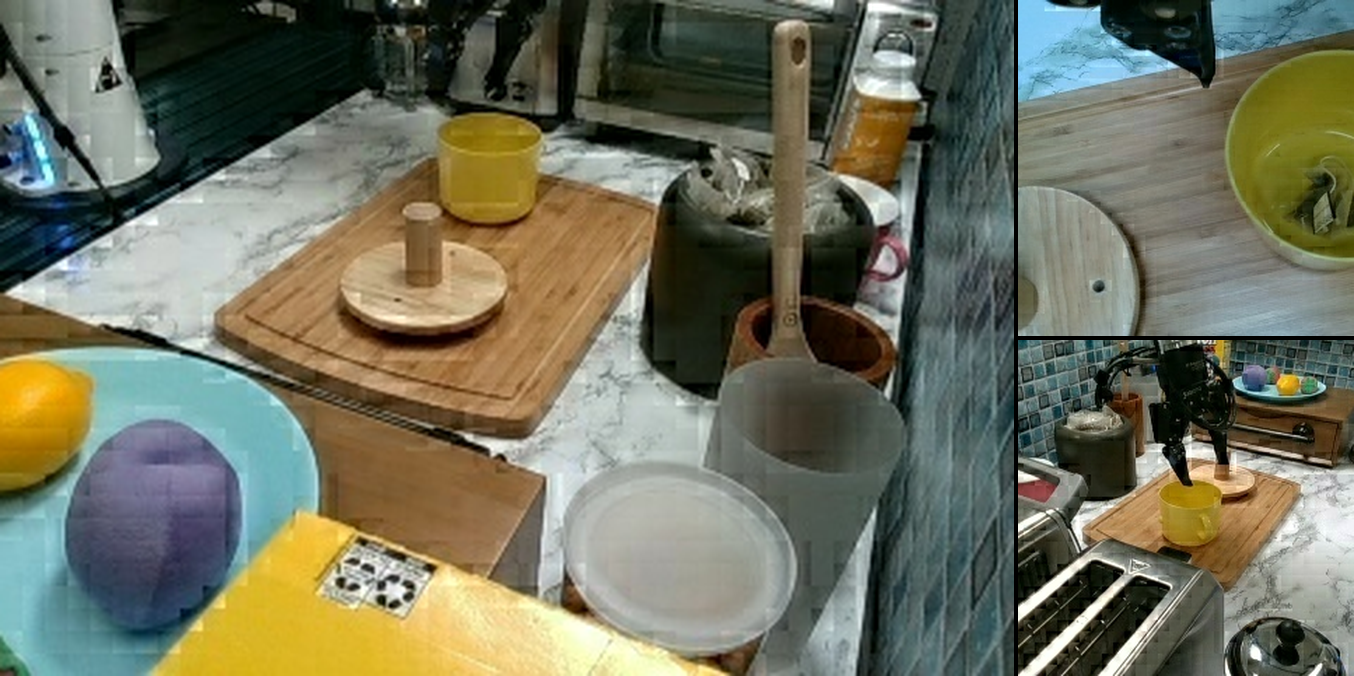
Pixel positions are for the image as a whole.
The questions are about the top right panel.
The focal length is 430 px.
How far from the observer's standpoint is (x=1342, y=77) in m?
0.233

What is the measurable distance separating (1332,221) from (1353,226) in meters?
0.016

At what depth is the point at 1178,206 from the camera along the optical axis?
0.293m

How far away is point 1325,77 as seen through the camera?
0.770 ft

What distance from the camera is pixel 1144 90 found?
33.2cm

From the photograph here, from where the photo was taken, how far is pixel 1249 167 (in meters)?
0.265

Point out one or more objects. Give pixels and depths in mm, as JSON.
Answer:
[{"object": "tea bag", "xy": [1328, 203], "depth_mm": 244}]

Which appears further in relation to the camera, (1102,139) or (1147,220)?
(1102,139)

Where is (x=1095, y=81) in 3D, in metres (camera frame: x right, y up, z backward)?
(-0.073, 0.070, -0.364)

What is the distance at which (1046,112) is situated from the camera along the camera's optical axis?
1.117ft

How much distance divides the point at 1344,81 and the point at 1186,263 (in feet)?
0.485

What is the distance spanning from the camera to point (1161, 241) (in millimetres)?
287

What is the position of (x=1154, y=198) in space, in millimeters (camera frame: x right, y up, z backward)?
(-21, -20, -299)

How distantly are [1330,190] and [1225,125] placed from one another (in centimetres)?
9.2

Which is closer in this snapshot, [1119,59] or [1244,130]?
[1244,130]

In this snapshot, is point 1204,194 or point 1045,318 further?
point 1204,194

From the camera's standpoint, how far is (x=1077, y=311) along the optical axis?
10.13 inches

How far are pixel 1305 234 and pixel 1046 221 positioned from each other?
0.526 ft
